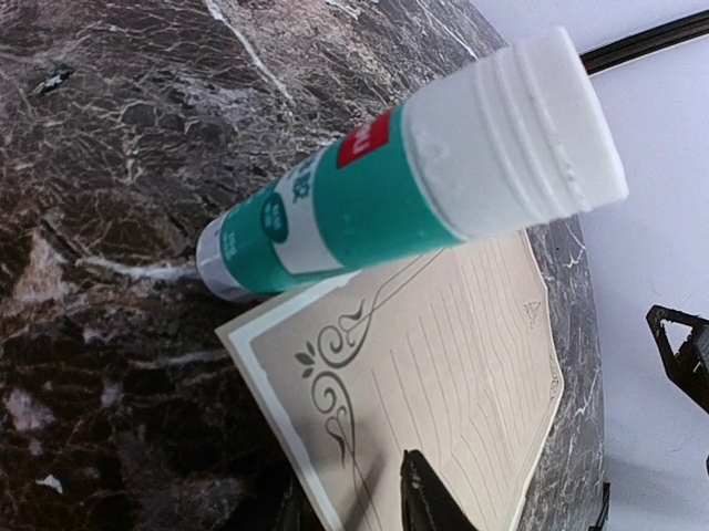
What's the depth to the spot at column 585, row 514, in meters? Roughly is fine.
0.33 m
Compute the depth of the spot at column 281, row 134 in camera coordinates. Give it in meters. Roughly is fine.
0.12 m
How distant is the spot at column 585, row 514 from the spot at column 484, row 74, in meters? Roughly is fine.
0.52 m
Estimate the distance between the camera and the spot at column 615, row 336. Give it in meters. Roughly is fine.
0.49 m
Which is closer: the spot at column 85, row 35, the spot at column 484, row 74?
the spot at column 484, row 74
